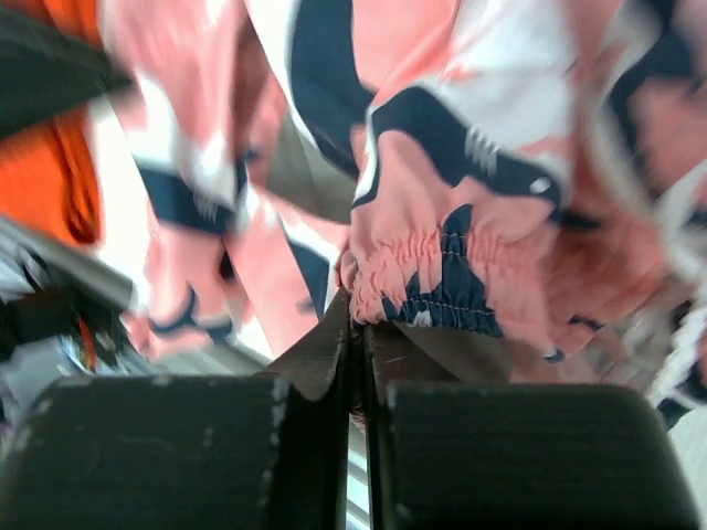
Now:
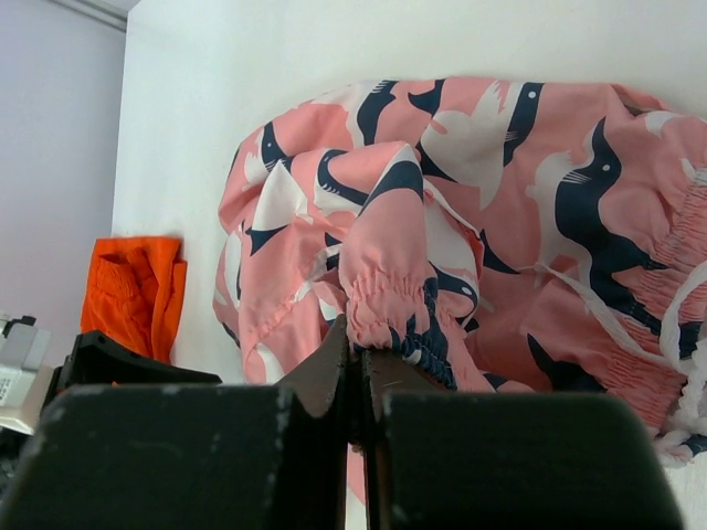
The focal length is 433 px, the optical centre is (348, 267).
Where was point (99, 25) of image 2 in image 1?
out of view
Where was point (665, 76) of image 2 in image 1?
out of view
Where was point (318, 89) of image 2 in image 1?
out of view
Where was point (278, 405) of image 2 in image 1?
on the gripper
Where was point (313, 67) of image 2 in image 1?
out of view
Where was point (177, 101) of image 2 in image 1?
out of view
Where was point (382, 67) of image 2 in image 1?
out of view
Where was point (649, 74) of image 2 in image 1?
out of view
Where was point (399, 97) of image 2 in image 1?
out of view
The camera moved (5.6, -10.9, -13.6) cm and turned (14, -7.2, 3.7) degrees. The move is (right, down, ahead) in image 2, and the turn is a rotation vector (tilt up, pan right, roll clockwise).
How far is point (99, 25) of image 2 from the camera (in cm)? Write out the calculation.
Match in image 1: out of view, so can't triangulate
Estimated depth ≈ 81.1 cm
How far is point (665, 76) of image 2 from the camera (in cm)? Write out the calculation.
Match in image 1: out of view, so can't triangulate
Estimated depth ≈ 24.2 cm
